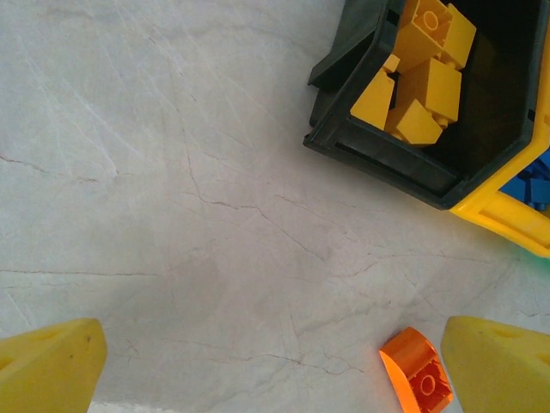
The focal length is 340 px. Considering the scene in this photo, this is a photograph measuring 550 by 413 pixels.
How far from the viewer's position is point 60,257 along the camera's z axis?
0.169 m

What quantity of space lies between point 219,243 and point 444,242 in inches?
7.38

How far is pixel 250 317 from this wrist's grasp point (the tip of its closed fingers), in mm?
117

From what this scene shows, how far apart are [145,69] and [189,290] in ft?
0.423

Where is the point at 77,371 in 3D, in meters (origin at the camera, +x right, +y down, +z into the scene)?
(-0.047, 0.040, 0.081)

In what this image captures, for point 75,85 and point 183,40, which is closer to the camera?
point 75,85

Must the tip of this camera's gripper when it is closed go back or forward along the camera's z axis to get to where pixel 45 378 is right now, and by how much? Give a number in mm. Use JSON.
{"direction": "back", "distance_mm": 23}

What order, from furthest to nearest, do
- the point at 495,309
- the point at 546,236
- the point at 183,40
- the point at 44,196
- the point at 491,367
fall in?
the point at 495,309, the point at 546,236, the point at 183,40, the point at 44,196, the point at 491,367

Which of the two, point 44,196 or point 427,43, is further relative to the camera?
point 427,43

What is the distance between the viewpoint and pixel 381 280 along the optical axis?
246 mm

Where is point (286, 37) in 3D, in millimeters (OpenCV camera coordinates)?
(11, -117, 230)

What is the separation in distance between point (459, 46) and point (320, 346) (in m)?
0.238

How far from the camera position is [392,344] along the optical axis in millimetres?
238

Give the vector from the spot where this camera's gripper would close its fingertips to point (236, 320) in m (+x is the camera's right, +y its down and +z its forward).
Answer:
(-0.021, 0.032, 0.109)

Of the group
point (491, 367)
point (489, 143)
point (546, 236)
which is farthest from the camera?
point (546, 236)

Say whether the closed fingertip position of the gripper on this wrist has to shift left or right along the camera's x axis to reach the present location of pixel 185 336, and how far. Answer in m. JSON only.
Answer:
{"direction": "left", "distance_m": 0.049}

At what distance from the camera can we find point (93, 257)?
0.174m

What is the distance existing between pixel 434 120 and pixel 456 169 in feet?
0.126

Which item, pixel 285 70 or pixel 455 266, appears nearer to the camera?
pixel 285 70

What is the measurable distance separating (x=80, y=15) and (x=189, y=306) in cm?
17.0

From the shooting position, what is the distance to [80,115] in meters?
0.177

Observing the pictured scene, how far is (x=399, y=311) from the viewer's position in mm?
250

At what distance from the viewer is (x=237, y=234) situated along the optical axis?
206 millimetres

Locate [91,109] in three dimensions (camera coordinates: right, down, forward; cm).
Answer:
(-9.6, -5.2, 17.9)

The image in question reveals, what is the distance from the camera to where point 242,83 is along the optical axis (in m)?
0.215

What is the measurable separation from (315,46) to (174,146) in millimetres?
126

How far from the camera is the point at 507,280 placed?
300 mm
